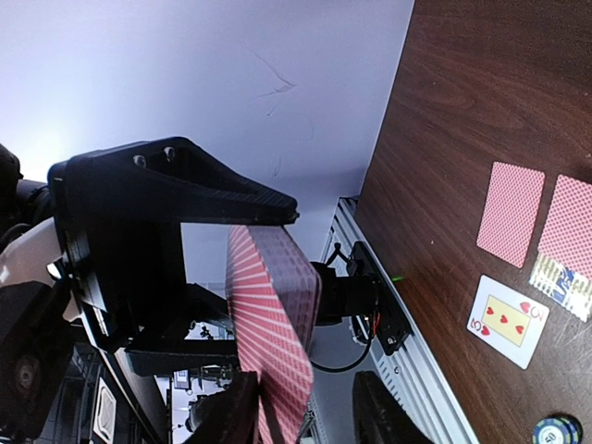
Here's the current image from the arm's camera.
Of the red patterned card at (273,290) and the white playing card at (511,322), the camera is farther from the white playing card.
